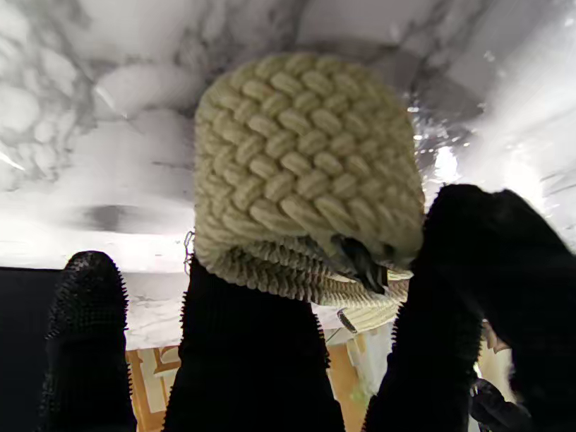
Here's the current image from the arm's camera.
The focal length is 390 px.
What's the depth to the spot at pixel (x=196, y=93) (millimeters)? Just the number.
83
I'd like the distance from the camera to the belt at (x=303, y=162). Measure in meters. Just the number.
0.068
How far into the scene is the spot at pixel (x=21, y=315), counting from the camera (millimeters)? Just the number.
151
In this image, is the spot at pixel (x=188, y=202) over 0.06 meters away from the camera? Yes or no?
yes
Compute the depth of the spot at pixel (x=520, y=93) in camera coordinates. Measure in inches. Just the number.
4.1
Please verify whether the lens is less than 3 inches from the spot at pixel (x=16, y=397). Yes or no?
no
